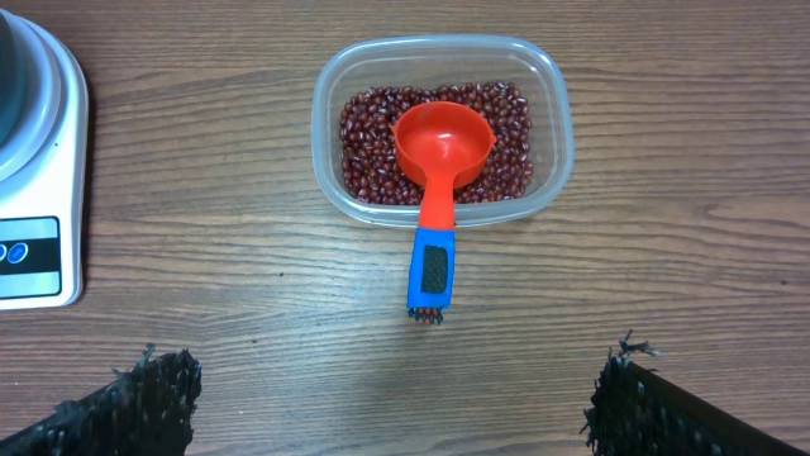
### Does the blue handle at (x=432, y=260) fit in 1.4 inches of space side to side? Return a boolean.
true

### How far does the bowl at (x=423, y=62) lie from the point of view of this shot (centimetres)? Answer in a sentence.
The bowl at (x=423, y=62) lies at roughly 27.0 centimetres from the camera.

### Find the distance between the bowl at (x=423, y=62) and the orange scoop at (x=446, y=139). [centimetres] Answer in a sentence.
Between the bowl at (x=423, y=62) and the orange scoop at (x=446, y=139), the distance is 5.5 centimetres.

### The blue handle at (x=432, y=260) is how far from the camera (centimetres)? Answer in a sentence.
The camera sees the blue handle at (x=432, y=260) at a depth of 21.6 centimetres.

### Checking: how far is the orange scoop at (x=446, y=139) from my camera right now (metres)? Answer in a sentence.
Looking through the camera, the orange scoop at (x=446, y=139) is about 0.295 metres away.

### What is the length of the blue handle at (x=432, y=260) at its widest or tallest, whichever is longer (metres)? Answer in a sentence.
The longest visible dimension of the blue handle at (x=432, y=260) is 0.043 metres.

